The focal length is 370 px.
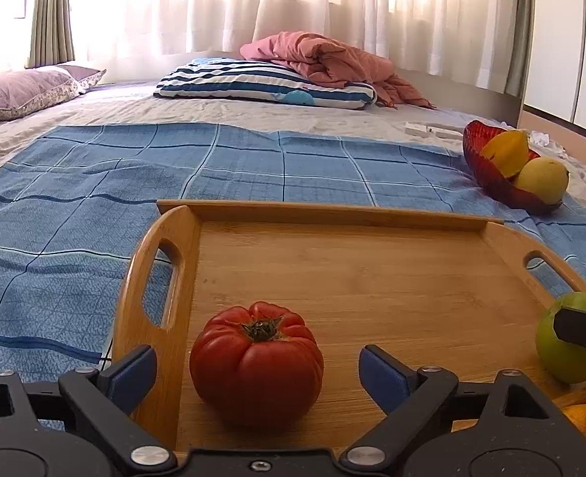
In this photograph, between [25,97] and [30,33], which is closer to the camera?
[25,97]

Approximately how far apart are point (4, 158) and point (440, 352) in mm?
713

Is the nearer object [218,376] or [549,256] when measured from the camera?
[218,376]

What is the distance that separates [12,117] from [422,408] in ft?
4.103

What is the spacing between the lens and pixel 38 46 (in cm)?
111.3

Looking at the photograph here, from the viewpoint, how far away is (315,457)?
0.193 feet

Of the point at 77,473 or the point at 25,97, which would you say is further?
the point at 25,97

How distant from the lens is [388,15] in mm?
1430

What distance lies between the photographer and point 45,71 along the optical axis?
107.3cm

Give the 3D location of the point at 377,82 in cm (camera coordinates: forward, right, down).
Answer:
(134.9, 34.3, -61.8)

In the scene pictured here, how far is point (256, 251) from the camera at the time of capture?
295mm

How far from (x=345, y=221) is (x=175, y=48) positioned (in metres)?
1.465

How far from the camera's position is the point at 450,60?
1536 mm

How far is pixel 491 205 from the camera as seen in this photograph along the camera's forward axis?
1.555 feet

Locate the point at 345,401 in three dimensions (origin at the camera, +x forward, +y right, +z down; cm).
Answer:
(17.8, 2.8, 8.4)

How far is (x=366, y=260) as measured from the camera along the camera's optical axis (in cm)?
30.0

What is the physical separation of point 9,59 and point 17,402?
5.377ft
